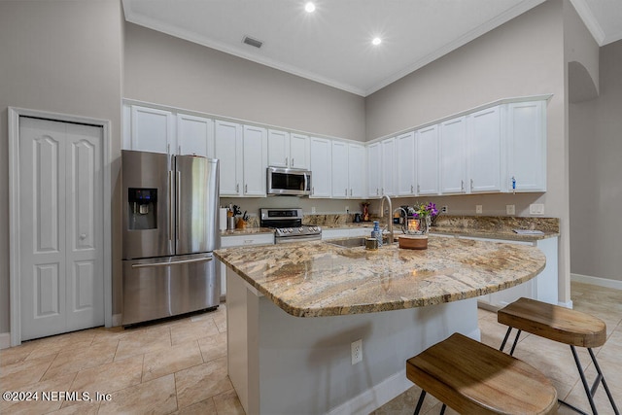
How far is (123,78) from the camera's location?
3006 mm

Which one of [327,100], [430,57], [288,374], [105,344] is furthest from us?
[327,100]

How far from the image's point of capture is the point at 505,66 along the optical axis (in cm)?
319

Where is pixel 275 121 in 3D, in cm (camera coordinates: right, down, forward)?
(-59, -143, 420)

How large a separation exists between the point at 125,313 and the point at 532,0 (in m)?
5.48

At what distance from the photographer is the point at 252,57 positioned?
3926mm

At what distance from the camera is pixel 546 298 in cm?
257

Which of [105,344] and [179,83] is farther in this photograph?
[179,83]

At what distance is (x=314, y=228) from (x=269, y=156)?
126 centimetres

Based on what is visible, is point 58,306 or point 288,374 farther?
point 58,306

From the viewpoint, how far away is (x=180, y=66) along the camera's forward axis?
343 centimetres

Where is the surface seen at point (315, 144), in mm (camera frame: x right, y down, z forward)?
(73, -1056, 4242)

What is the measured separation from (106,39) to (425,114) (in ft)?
14.0

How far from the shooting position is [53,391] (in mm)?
1667

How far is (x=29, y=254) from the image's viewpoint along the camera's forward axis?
7.54 ft

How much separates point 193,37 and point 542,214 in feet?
16.0

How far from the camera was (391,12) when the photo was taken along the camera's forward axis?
119 inches

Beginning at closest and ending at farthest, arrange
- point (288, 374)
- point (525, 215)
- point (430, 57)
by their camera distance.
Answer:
point (288, 374)
point (525, 215)
point (430, 57)

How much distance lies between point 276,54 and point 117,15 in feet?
6.52

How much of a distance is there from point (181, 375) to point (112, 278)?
1431 millimetres

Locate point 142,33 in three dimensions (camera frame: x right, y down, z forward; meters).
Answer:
(-2.12, -2.19, 3.19)

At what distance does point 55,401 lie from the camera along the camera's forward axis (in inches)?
62.3
